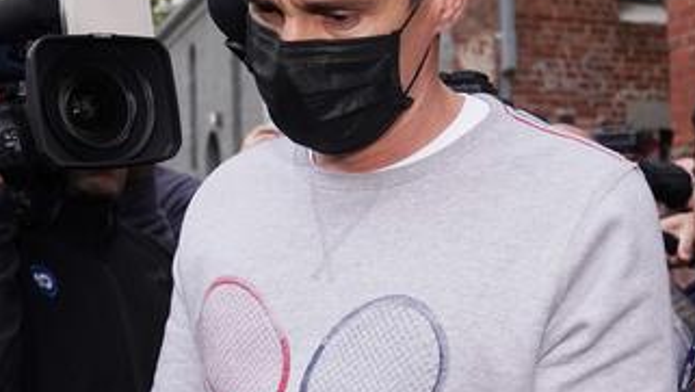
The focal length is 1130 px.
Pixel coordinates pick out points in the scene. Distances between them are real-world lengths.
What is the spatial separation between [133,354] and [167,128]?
49cm

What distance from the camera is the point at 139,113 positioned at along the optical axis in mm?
2352

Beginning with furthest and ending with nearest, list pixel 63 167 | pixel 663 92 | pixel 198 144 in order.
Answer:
pixel 198 144 > pixel 663 92 > pixel 63 167

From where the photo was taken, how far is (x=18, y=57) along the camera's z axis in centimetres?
238

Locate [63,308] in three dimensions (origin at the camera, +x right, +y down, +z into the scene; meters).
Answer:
(-0.61, 0.24, 2.42)

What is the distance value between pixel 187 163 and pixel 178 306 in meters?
22.4

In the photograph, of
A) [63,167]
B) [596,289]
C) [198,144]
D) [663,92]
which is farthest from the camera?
[198,144]

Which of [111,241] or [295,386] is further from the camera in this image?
[111,241]

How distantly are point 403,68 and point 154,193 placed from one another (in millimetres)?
1400

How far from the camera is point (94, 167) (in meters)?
2.22

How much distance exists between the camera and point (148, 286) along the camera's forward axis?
251 centimetres

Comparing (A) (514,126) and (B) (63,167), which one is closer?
(A) (514,126)

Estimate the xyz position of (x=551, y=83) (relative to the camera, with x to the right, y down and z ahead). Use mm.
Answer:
(1805, -1001, 10051)

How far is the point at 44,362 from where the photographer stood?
2.37 meters

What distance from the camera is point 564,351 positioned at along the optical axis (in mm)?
1322

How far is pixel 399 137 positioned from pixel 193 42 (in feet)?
68.4

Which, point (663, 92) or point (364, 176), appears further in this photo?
point (663, 92)

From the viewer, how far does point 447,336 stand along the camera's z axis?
1.36 m

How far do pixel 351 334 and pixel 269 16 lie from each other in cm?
45

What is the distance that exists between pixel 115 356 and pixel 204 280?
3.03 feet

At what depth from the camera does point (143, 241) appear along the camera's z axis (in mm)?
2586

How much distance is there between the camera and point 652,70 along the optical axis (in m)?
10.6

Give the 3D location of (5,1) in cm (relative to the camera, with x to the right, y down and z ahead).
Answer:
(-70, -40, 227)
